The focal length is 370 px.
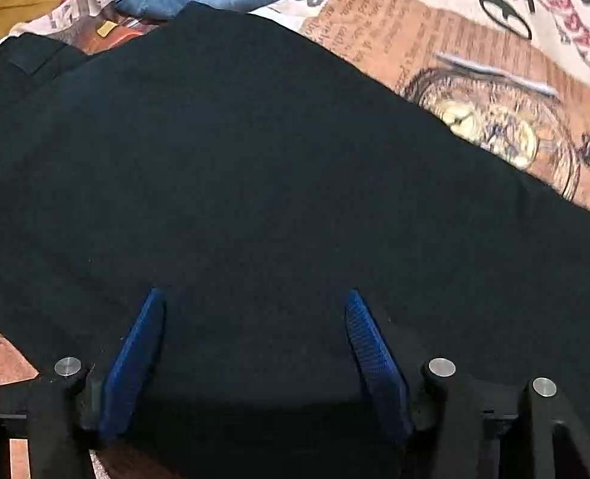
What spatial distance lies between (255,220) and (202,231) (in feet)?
0.072

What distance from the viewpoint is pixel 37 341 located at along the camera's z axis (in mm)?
118

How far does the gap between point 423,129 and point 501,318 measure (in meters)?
0.100

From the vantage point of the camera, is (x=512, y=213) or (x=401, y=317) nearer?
(x=401, y=317)

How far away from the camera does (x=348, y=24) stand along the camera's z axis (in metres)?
0.251

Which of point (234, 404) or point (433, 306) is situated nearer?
point (234, 404)

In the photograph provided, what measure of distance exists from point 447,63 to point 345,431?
260 millimetres

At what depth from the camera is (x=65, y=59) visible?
24.2cm

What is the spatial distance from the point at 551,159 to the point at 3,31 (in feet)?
2.582

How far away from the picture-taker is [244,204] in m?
0.153

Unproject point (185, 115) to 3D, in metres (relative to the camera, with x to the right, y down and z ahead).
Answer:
(-0.056, -0.063, 0.177)

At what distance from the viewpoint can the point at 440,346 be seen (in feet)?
0.433

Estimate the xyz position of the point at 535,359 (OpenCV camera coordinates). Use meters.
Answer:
(0.105, 0.053, 0.130)

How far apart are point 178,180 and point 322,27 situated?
17.4 cm

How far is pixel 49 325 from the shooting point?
12.3cm

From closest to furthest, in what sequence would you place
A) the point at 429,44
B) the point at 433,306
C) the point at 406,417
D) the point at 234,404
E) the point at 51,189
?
1. the point at 406,417
2. the point at 234,404
3. the point at 433,306
4. the point at 51,189
5. the point at 429,44

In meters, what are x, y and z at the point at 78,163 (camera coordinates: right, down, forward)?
(-0.112, -0.038, 0.166)

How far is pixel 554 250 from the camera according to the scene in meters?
0.152

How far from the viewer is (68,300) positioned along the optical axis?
130 millimetres

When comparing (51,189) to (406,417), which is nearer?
(406,417)

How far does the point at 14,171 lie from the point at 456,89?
0.292 m

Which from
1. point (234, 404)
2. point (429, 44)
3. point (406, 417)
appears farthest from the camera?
point (429, 44)

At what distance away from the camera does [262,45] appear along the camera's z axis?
19.8 cm
